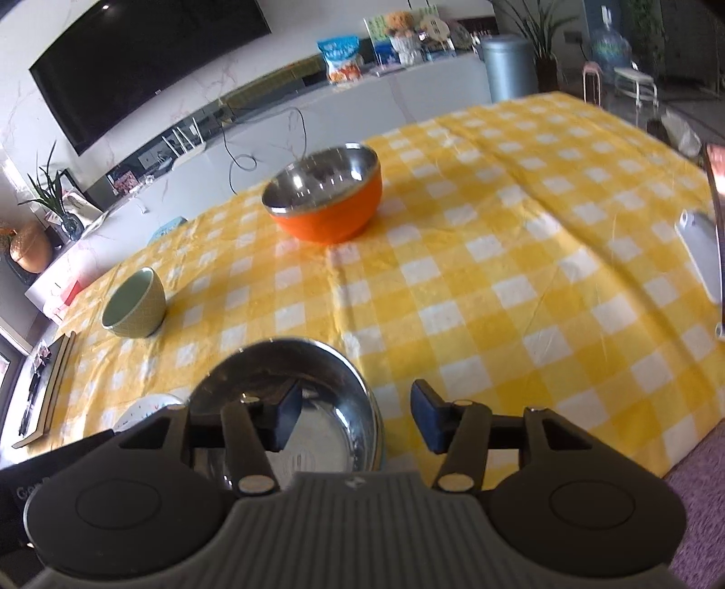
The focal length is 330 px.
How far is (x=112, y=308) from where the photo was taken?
36.5 cm

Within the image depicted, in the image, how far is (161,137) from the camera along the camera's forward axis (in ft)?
4.703

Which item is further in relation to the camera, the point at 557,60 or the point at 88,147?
the point at 557,60

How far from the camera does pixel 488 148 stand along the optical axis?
0.402m

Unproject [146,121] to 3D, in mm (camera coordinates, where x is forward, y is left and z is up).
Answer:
(1343, 1113, 970)

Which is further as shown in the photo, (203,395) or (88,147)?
(88,147)

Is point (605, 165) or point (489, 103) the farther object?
point (489, 103)

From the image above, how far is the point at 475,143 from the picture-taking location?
0.420 m

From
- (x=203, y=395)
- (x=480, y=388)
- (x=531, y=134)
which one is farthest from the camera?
(x=531, y=134)

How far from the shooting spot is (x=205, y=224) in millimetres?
525

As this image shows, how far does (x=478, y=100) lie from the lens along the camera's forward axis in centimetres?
139.7

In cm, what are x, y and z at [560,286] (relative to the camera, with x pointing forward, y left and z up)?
(23.7, -16.3, 1.5)

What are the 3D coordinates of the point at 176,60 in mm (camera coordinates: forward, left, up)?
(1116, 846, 1149)

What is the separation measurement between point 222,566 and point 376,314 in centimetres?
25.0

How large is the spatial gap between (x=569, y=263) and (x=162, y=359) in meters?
0.420

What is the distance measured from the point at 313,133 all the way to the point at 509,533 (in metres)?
1.604

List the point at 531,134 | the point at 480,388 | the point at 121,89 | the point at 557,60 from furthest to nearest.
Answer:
the point at 557,60
the point at 121,89
the point at 531,134
the point at 480,388

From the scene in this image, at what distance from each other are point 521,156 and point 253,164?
1.360 m

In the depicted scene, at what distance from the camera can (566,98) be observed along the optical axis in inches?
18.31

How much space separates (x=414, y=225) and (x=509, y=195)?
110 mm

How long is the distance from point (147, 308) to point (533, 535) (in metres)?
0.406

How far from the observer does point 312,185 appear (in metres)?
0.365

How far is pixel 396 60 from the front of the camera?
138.1 cm
